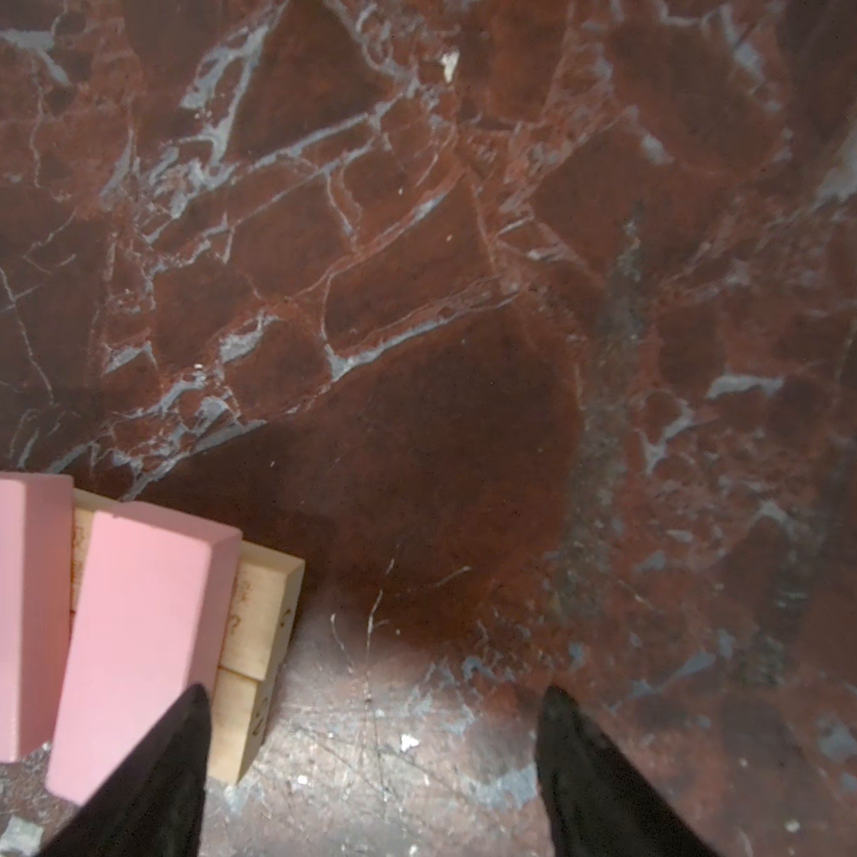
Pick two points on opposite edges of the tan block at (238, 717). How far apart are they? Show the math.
Actual size ≈ 2.5 cm
Edge pixels: (227, 784), (245, 676)
Apparent size = √((245 − 227)² + (784 − 676)²) = 109 px
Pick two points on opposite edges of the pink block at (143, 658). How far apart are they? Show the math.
Actual size ≈ 3.2 cm
Edge pixels: (71, 645), (215, 672)
Apparent size = √((215 − 71)² + (672 − 645)²) = 147 px
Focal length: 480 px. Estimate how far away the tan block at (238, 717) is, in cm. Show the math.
Distance from the camera = focal length × actual size ÷ apparent size = 480 × 2.5 ÷ 109 = 11.0 cm
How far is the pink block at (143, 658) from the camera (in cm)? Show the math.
Distance from the camera = focal length × actual size ÷ apparent size = 480 × 3.2 ÷ 147 = 10.4 cm
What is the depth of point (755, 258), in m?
0.107
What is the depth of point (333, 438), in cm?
12.5
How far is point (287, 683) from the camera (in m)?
0.127
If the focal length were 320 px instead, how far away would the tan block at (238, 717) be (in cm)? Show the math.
Distance from the camera = focal length × actual size ÷ apparent size = 320 × 2.5 ÷ 109 = 7.3 cm
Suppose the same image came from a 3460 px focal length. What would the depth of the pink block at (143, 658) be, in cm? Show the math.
Distance from the camera = focal length × actual size ÷ apparent size = 3460 × 3.2 ÷ 147 = 75.3 cm
